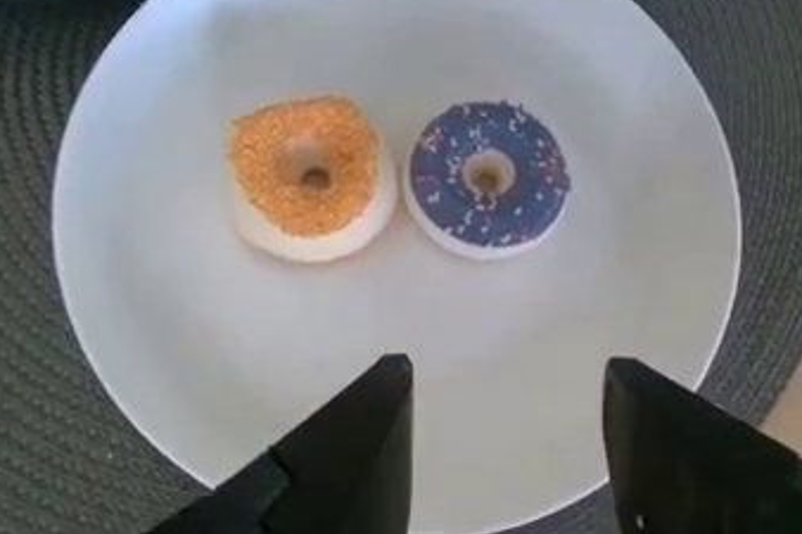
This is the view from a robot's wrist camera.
Hauling the orange donut at (314,179) over to the purple donut at (489,179), which side of the orange donut at (314,179) is the leading side, left or right?
Right
Which direction should the orange donut at (314,179) be nudged, right or left, to bring it sideways toward the purple donut at (489,179) in the picture?
Right
